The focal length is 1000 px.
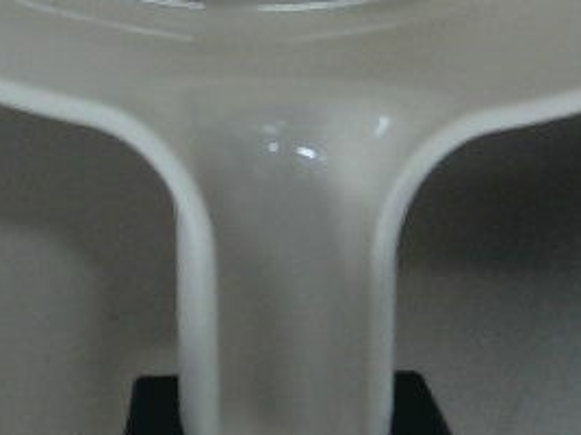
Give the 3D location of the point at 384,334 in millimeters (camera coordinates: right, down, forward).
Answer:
(13, 16, 142)

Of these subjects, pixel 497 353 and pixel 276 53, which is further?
pixel 497 353

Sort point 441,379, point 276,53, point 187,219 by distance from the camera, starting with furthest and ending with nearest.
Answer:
point 441,379 > point 276,53 > point 187,219

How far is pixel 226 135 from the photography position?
0.144m

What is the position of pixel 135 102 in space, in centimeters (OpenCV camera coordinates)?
(-2.2, -1.6, 14.0)

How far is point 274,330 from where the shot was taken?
142 mm

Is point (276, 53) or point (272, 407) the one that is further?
point (276, 53)

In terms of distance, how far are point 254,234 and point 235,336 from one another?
0.015 m

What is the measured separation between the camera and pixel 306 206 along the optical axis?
0.473 feet

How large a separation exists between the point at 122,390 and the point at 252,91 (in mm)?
89

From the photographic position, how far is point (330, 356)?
14.3 centimetres

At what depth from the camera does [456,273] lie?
218mm

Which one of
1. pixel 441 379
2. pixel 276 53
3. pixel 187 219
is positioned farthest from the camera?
pixel 441 379

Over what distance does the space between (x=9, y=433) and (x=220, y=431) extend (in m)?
0.087

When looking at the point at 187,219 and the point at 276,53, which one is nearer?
the point at 187,219

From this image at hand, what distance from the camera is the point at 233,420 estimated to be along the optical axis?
0.142m

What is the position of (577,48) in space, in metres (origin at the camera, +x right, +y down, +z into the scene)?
(0.043, -0.026, 0.157)

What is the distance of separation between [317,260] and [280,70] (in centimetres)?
3.3

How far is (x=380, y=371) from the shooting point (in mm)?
140

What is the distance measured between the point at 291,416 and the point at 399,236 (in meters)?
0.079

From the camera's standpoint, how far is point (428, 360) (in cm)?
22.1

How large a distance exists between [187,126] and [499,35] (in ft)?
0.190

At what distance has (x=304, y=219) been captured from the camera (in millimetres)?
144
